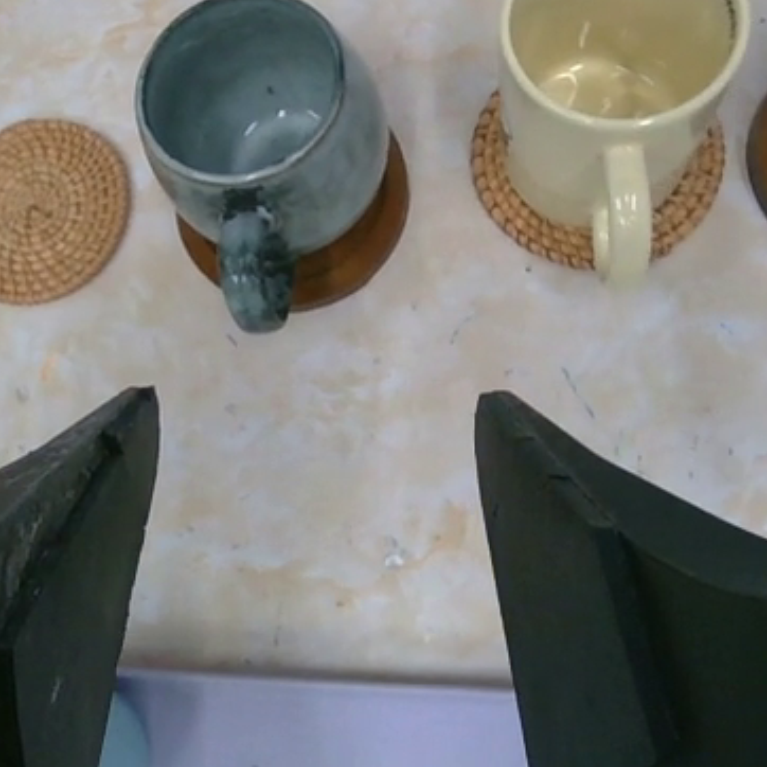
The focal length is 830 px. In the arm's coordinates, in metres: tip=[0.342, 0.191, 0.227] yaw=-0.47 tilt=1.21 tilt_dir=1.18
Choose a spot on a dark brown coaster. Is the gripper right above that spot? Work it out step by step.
Dark brown coaster: at (350, 261)
Going straight down, the gripper lands at: (429, 513)
Offset right in the image ≈ -0.030 m
Offset up in the image ≈ 0.107 m
Image right, in the arm's axes = (cos(yaw), sin(yaw)) = (cos(-0.47), sin(-0.47)) = (0.892, -0.453)
Image up, in the arm's axes = (-sin(yaw), cos(yaw)) = (0.453, 0.892)
Move = offset right * image right + offset up * image up = -0.030 * (0.892, -0.453) + 0.107 * (0.453, 0.892) = (0.022, 0.109) m
New position = tip + move = (0.342, 0.191) + (0.022, 0.109) = (0.364, 0.300) m
Distance to move = sqrt(0.022^2 + 0.109^2) = 0.111 m
Lined up (within 0.02 m)? 0.111 >= 0.02, so no
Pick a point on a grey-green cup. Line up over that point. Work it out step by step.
Grey-green cup: at (261, 123)
Going straight down, the gripper lands at: (429, 513)
Offset right in the image ≈ -0.063 m
Offset up in the image ≈ 0.162 m
Image right, in the arm's axes = (cos(yaw), sin(yaw)) = (cos(-0.47), sin(-0.47)) = (0.892, -0.453)
Image up, in the arm's axes = (-sin(yaw), cos(yaw)) = (0.453, 0.892)
Move = offset right * image right + offset up * image up = -0.063 * (0.892, -0.453) + 0.162 * (0.453, 0.892) = (0.017, 0.173) m
New position = tip + move = (0.342, 0.191) + (0.017, 0.173) = (0.359, 0.364) m
Distance to move = sqrt(0.017^2 + 0.173^2) = 0.174 m
Lined up to begin with (within 0.02 m)? 0.174 >= 0.02, so no
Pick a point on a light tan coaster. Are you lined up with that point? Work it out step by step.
Light tan coaster: at (34, 221)
Going straight down, the gripper lands at: (429, 513)
Offset right in the image ≈ -0.187 m
Offset up in the image ≈ 0.139 m
Image right, in the arm's axes = (cos(yaw), sin(yaw)) = (cos(-0.47), sin(-0.47)) = (0.892, -0.453)
Image up, in the arm's axes = (-sin(yaw), cos(yaw)) = (0.453, 0.892)
Move = offset right * image right + offset up * image up = -0.187 * (0.892, -0.453) + 0.139 * (0.453, 0.892) = (-0.104, 0.209) m
New position = tip + move = (0.342, 0.191) + (-0.104, 0.209) = (0.238, 0.400) m
Distance to move = sqrt((-0.104)^2 + 0.209^2) = 0.233 m
Lined up (within 0.02 m)? 0.233 >= 0.02, so no
